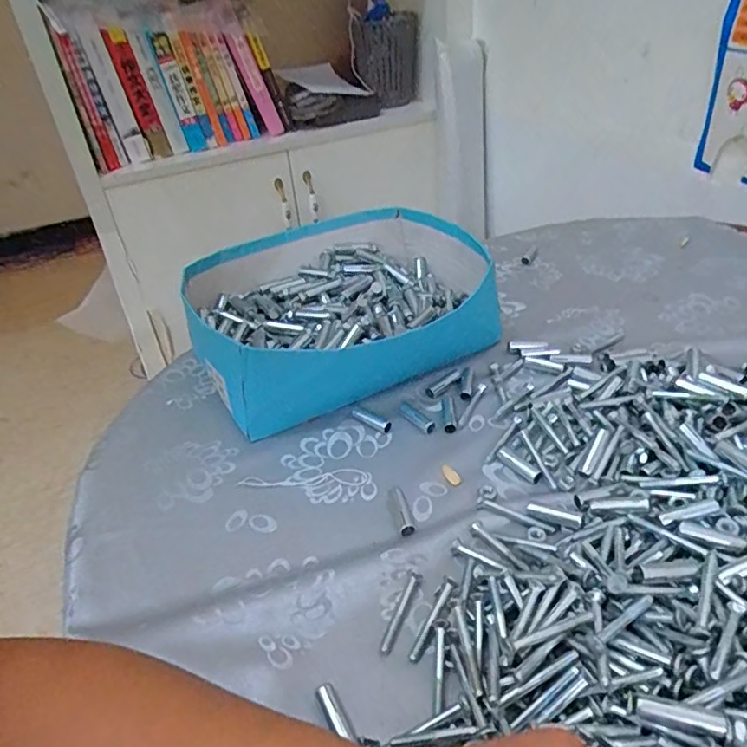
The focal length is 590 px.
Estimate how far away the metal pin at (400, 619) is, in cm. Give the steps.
Edges: (417, 573), (381, 655)
True size ≈ 5.7 cm
Apparent size = √((417 − 381)² + (655 − 573)²) = 90 px
Depth = focal length × true size / apparent size = 590 × 5.7 / 90 = 37.4 cm
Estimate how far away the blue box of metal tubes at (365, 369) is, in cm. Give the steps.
Edges: (199, 361), (486, 248)
True size ≈ 32.5 cm
Apparent size = √((486 − 199)² + (361 − 248)²) = 308 px
Depth = focal length × true size / apparent size = 590 × 32.5 / 308 = 62.3 cm
